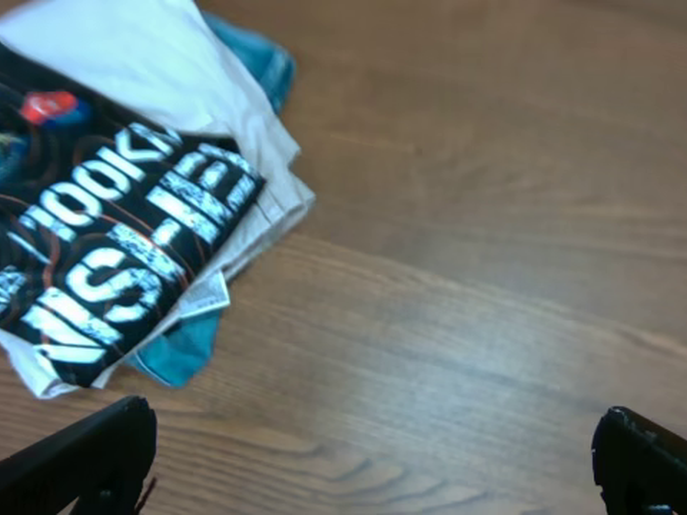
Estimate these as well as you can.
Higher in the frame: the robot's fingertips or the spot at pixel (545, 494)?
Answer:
The robot's fingertips.
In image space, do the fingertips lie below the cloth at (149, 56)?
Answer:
Yes.
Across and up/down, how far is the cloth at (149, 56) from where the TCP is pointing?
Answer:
Left 18 cm, then up 6 cm.
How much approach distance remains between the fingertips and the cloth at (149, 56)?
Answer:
32 cm.
